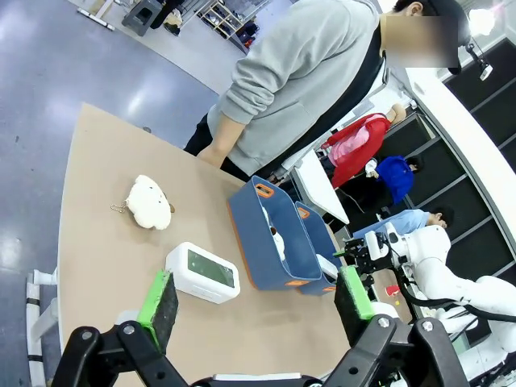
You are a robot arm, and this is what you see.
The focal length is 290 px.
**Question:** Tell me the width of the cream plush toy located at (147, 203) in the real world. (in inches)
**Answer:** About 3.6 in

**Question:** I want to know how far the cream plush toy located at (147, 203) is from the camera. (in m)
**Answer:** About 0.463 m

